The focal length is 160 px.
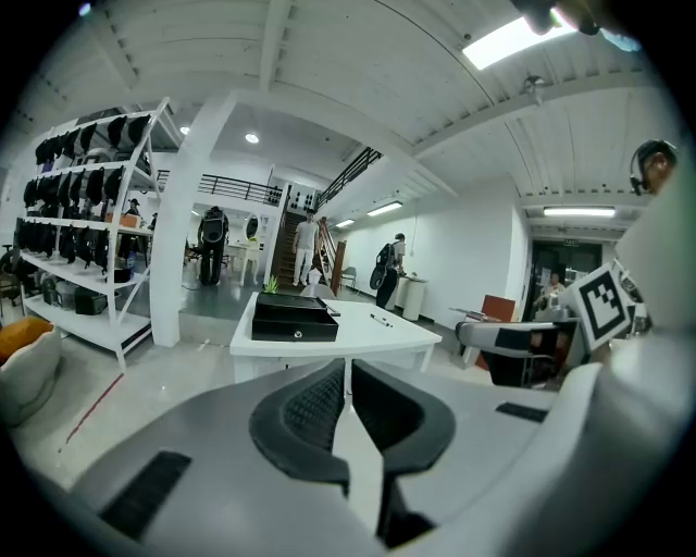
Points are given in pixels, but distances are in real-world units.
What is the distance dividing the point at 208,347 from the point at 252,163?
26.825 feet

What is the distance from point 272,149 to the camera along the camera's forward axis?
585.1 cm

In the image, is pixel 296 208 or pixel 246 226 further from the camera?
pixel 296 208

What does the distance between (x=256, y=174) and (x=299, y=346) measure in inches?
344.17

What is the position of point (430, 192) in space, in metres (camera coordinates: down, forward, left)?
(-1.861, 3.076, -1.767)

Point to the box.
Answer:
(295,319)

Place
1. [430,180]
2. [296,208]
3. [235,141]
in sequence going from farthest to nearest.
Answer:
[296,208] → [235,141] → [430,180]

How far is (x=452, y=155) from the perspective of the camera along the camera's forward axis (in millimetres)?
1852

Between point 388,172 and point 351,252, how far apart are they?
337.2cm

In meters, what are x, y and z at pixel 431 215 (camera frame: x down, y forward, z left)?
(-1.315, 3.110, -1.749)

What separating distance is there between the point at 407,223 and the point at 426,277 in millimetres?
1426

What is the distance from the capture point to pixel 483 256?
2181mm

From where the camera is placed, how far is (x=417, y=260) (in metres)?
3.37

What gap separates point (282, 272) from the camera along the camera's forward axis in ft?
13.10

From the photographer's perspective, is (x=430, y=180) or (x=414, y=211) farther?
(x=414, y=211)

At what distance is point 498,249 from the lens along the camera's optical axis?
77.41 inches

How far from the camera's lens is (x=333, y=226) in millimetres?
5781

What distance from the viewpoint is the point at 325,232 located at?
16.879ft
